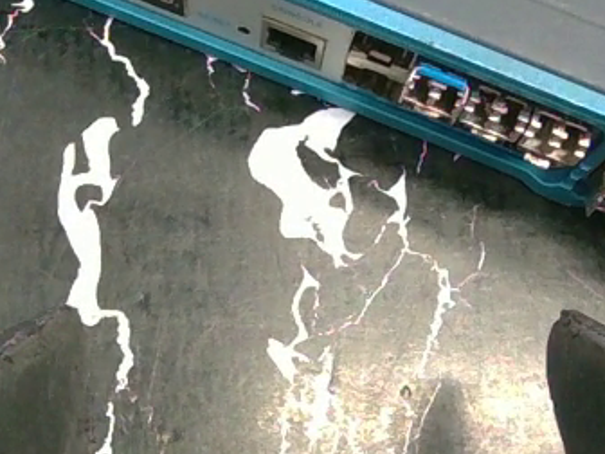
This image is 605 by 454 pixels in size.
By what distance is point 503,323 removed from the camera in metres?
0.188

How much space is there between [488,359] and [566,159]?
5.0 centimetres

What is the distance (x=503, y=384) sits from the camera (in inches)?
7.17

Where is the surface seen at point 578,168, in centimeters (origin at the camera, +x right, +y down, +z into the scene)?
(6.6, -1.4, 18.2)

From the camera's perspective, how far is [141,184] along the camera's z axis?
19.1 cm

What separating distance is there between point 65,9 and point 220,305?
89 mm

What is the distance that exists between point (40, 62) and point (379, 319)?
107 mm

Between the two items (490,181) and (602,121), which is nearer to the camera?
(602,121)

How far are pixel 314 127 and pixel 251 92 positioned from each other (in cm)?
1.9

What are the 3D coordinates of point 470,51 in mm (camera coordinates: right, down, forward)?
(35, -37, 162)

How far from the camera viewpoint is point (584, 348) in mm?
130

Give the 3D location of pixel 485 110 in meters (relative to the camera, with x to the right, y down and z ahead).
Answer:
(0.041, -0.026, 0.172)

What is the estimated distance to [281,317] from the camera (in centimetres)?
18.3

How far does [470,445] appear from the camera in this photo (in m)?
0.177

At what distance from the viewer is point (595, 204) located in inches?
7.30

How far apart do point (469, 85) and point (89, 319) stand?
0.327 feet

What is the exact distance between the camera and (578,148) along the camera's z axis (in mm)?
169

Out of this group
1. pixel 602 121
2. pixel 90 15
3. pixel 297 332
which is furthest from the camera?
pixel 90 15

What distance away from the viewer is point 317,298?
185 mm

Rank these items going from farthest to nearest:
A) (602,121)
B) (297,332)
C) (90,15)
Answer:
(90,15) → (297,332) → (602,121)

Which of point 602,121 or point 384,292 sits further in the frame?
point 384,292

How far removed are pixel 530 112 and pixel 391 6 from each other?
0.038 metres

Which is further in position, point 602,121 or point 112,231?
point 112,231
